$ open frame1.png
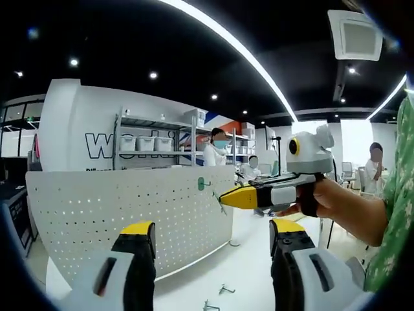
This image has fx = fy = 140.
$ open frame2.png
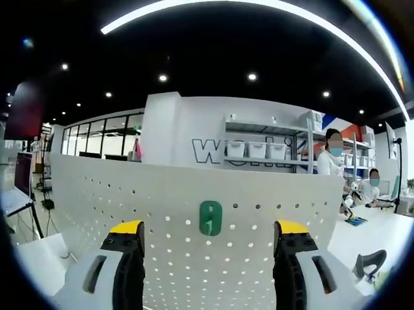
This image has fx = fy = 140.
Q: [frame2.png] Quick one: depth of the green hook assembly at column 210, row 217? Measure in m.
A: 0.14 meters
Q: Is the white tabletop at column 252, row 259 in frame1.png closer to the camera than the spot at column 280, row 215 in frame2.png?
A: no
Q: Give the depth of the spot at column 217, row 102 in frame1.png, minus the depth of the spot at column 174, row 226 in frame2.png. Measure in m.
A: 3.86 meters
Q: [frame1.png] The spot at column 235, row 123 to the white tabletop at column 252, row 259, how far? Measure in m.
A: 5.01 meters
